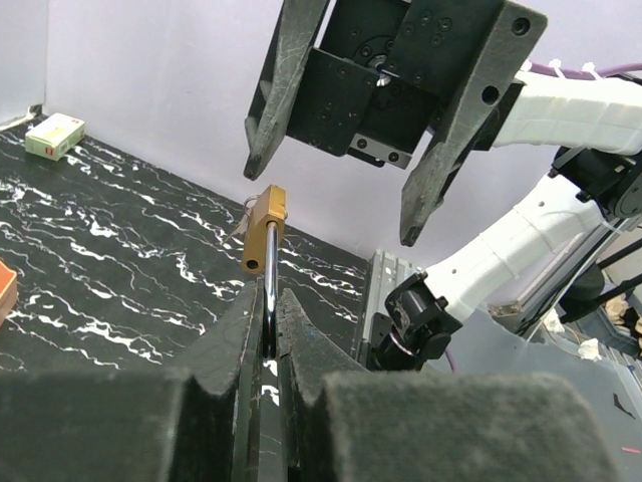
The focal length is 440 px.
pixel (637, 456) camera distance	70.3 centimetres
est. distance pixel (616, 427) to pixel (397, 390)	89.7 centimetres
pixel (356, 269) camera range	80.8 centimetres
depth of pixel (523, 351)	80.8 centimetres
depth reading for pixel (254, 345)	9.3 centimetres
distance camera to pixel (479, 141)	35.7 centimetres
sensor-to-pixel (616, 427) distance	74.2 centimetres
